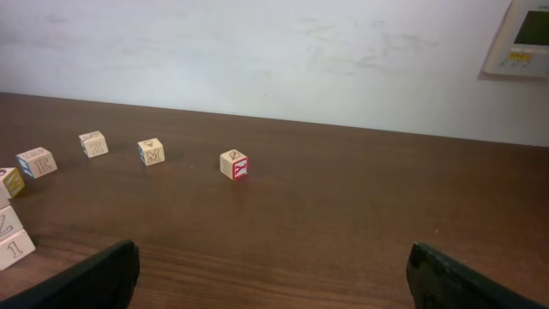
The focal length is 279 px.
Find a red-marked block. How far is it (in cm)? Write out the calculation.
Position in the image: (233, 163)
Edge pixels: (234, 149), (234, 180)
Size in the image = 180 − 149 = 31 px
Physical size ≈ 4.6 cm
Depth = focal length × physical size / size in the image = 279 × 4.6 / 31 = 41.4 cm
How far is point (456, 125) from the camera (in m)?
0.595
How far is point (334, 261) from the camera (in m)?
0.301
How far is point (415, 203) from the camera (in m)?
0.400
